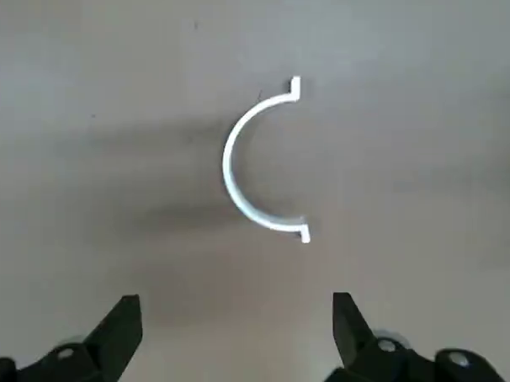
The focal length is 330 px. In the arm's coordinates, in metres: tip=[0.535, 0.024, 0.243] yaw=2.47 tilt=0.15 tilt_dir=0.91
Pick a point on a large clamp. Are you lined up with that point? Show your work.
Large clamp: at (228, 165)
Where the gripper would land: (250, 174)
Offset right in the image ≈ -0.025 m
Offset up in the image ≈ 0.014 m
Image right, in the arm's axes = (cos(yaw), sin(yaw)) = (cos(2.47), sin(2.47)) = (-0.783, 0.622)
Image up, in the arm's axes = (-sin(yaw), cos(yaw)) = (-0.622, -0.783)
Move = offset right × image right + offset up × image up = -0.025 × (-0.783, 0.622) + 0.014 × (-0.622, -0.783) = (0.011, -0.027) m
New position = tip + move = (0.535, 0.024) + (0.011, -0.027) = (0.546, -0.003) m
Distance to move = √(0.011² + (-0.027)²) = 0.029 m
Lined up (within 0.02 m)? 0.029 ≥ 0.02, so no
